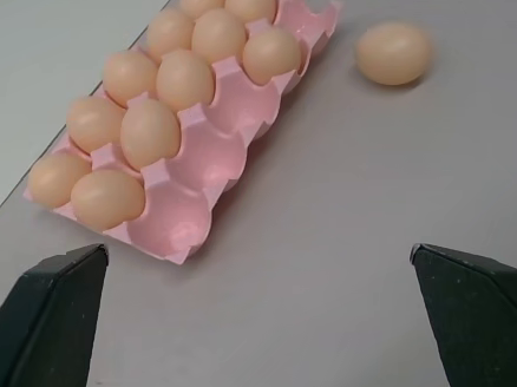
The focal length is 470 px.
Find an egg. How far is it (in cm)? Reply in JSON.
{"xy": [394, 50], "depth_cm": 27.8}
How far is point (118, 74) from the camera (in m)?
0.321
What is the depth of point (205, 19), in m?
0.318
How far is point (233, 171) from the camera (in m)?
0.283
